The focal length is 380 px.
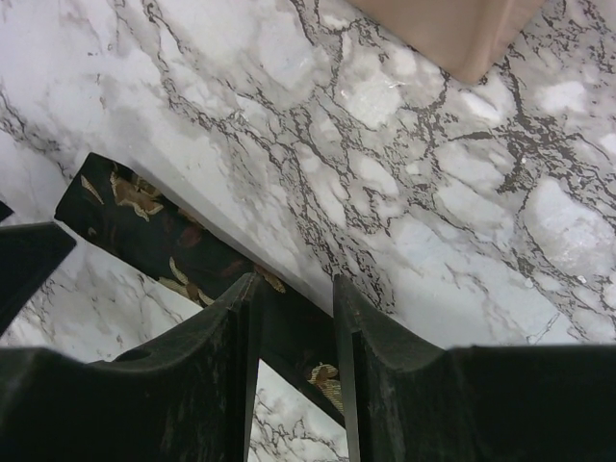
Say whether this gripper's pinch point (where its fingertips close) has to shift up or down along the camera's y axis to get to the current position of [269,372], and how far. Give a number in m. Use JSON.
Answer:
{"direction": "down", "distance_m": 0.050}

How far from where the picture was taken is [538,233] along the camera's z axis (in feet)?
0.47

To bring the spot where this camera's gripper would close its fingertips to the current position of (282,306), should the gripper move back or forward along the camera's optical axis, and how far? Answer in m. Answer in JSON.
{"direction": "forward", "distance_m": 0.025}

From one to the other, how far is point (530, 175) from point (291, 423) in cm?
15.8

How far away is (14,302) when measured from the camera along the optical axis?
12.9 centimetres

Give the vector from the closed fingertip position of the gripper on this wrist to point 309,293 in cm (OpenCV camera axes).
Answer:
(0.5, 0.8, 2.8)

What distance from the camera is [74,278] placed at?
0.739 feet

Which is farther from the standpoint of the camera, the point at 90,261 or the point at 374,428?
the point at 90,261

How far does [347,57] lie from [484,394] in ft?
0.50

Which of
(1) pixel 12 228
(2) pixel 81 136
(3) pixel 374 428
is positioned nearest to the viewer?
(3) pixel 374 428

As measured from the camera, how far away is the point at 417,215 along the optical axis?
6.15 inches

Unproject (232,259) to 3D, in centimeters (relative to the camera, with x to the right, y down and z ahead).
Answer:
(-3.8, 1.2, 18.1)

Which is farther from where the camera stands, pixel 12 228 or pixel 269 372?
pixel 269 372

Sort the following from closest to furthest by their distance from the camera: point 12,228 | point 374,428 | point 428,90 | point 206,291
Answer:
point 374,428 → point 12,228 → point 428,90 → point 206,291

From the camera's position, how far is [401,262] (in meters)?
0.16

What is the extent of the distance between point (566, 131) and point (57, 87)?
0.821 ft

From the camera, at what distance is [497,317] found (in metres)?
0.15

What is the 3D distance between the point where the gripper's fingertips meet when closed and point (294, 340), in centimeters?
3.8

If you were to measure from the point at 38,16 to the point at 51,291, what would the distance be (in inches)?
6.24

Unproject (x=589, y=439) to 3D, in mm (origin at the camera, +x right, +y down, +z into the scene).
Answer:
(21, 16, 28)

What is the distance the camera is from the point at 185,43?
0.18m

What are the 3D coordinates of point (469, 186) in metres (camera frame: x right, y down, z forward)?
(0.062, -0.019, 0.148)

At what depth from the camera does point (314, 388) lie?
175mm

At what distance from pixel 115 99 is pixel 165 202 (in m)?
0.07

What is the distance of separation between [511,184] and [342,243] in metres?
0.07

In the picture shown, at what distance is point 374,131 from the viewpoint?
0.515 ft
